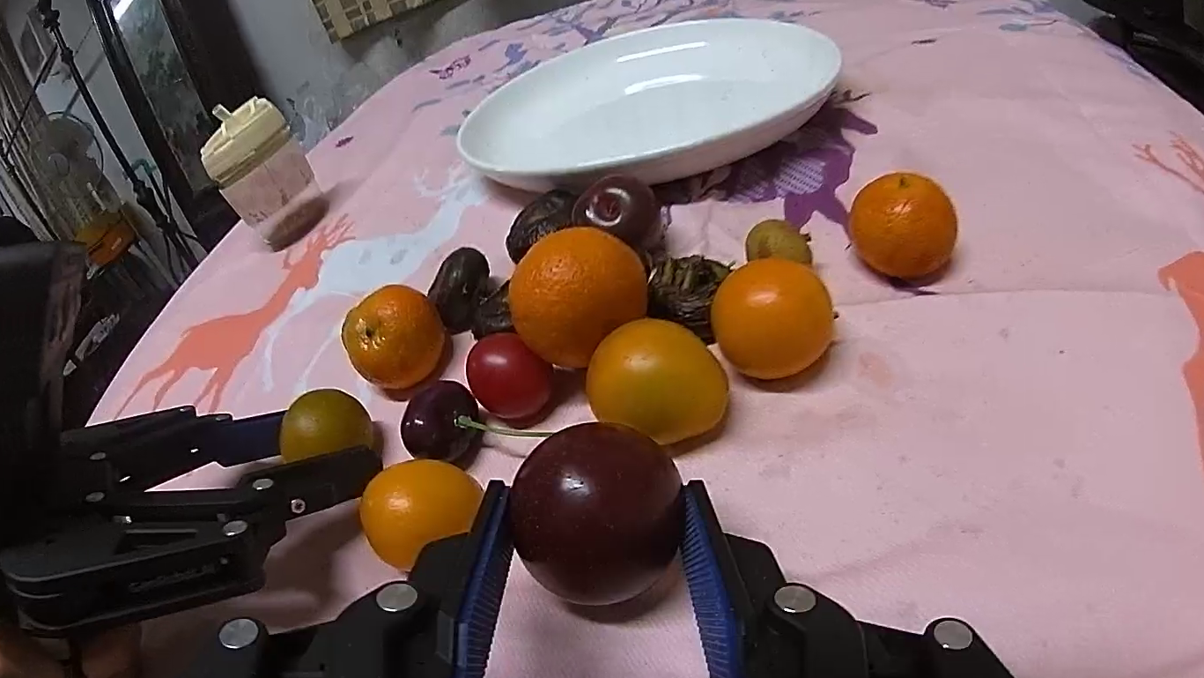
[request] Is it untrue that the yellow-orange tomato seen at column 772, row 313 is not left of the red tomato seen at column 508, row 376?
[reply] No.
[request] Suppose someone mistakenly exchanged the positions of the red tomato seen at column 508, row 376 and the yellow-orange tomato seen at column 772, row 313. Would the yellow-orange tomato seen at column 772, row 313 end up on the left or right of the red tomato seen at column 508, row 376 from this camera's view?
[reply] Left.
